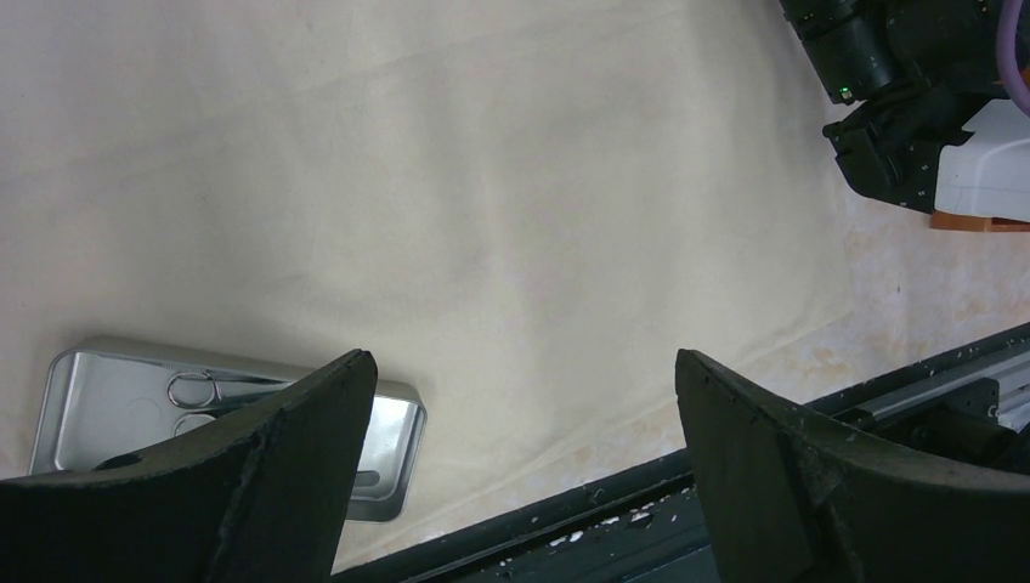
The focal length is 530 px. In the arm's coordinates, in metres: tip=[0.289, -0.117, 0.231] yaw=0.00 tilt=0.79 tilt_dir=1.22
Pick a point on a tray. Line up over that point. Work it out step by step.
Tray: pixel (108, 415)
Spot straight below the gripper: (418, 279)
Offset right in the picture ≈ -0.180 m
Offset up in the picture ≈ -0.074 m
Picture right, in the arm's axes = (cos(yaw), sin(yaw)) = (cos(0.00), sin(0.00)) = (1.000, 0.000)
Picture up, in the arm's axes = (-sin(yaw), cos(yaw)) = (0.000, 1.000)
Move = offset right × picture right + offset up × picture up = -0.180 × (1.000, 0.000) + (-0.074) × (0.000, 1.000) = (-0.180, -0.074) m
Goal = tip + move = (0.289, -0.117) + (-0.180, -0.074) = (0.109, -0.191) m
Length of the move = √((-0.180)² + (-0.074)²) = 0.195 m
Lined up to begin with (within 0.02 m)? 0.195 ≥ 0.02, so no
